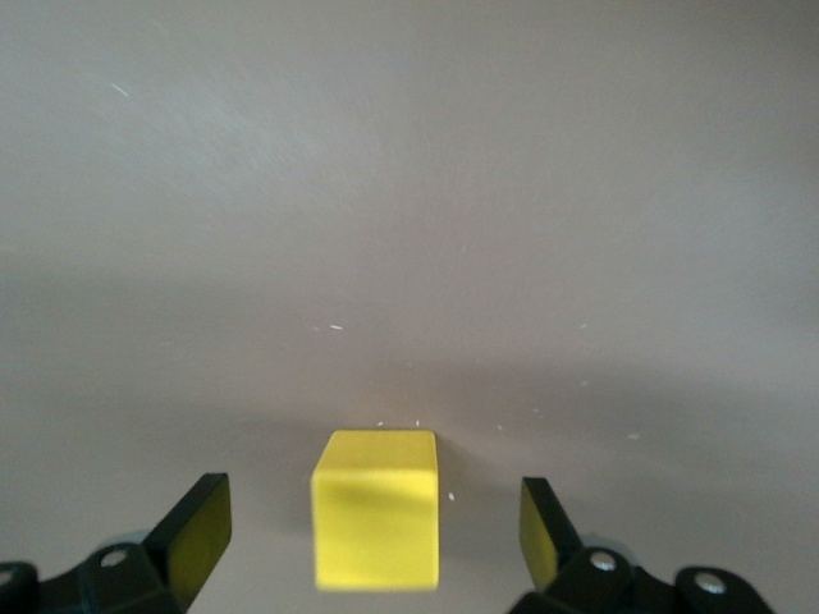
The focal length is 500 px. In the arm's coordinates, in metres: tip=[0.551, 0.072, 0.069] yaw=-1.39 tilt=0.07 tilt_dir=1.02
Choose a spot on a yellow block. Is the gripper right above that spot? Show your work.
Yellow block: at (374, 485)
Spot straight below the gripper: (396, 425)
Gap right in the picture ≈ -0.005 m
Gap up in the picture ≈ -0.012 m
Picture right, in the arm's axes = (cos(yaw), sin(yaw)) = (cos(-1.39), sin(-1.39)) = (0.180, -0.984)
Picture up, in the arm's axes = (-sin(yaw), cos(yaw)) = (0.984, 0.180)
Move = gap right · picture right + gap up · picture up = -0.005 · (0.180, -0.984) + (-0.012) · (0.984, 0.180) = (-0.013, 0.003) m
Target = tip + move = (0.551, 0.072) + (-0.013, 0.003) = (0.538, 0.075) m
Distance to move = √((-0.013)² + 0.003²) = 0.013 m
Lined up (within 0.02 m)? 0.013 < 0.02, so yes
